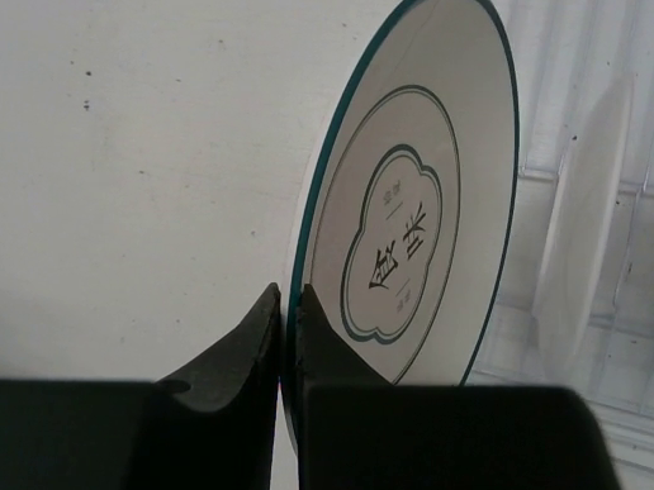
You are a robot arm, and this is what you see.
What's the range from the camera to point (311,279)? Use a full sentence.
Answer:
The distance between the camera and point (311,279) comes out to 15 cm.
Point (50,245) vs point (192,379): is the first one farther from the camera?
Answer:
Yes.
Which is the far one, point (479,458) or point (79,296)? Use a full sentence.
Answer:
Comparing how far point (479,458) and point (79,296) are from the camera, the farther is point (79,296).
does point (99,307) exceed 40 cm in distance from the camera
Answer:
Yes.
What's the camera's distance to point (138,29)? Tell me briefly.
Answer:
Measured from the camera, point (138,29) is 53 cm away.
